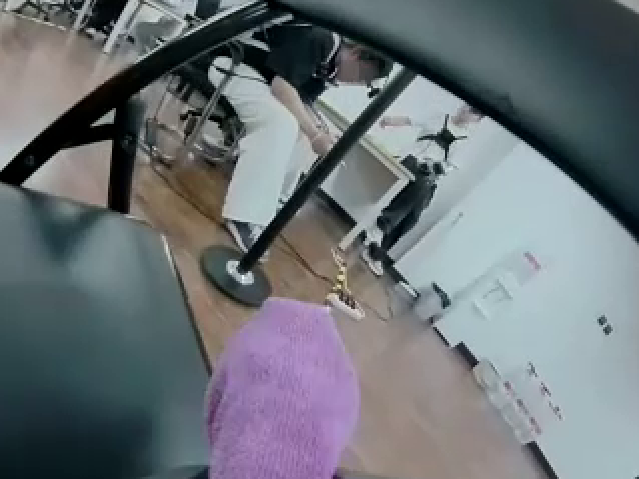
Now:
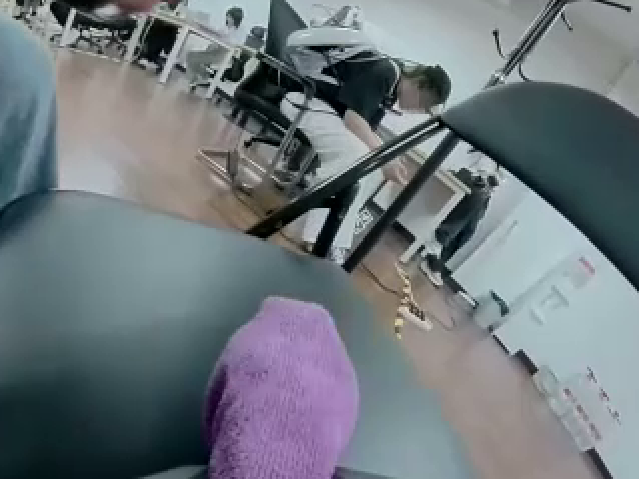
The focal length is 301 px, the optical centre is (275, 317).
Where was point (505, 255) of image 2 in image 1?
[449, 247]
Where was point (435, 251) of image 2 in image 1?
[376, 239]
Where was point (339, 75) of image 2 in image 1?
[271, 39]
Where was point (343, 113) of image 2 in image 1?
[272, 79]
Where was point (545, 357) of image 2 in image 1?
[486, 351]
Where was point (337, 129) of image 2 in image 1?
[263, 96]
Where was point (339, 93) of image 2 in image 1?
[269, 58]
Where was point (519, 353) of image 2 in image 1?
[460, 346]
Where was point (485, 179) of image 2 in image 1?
[431, 167]
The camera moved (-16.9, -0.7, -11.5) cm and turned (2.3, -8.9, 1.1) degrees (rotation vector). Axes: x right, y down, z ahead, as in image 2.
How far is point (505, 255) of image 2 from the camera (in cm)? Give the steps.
Match in image 1: (449, 247)
Lens distortion: too large to triangulate
Depth ≈ 230.3 cm
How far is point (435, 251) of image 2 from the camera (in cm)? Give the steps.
Match in image 1: (376, 239)
Lens distortion: too large to triangulate
Depth ≈ 207.6 cm
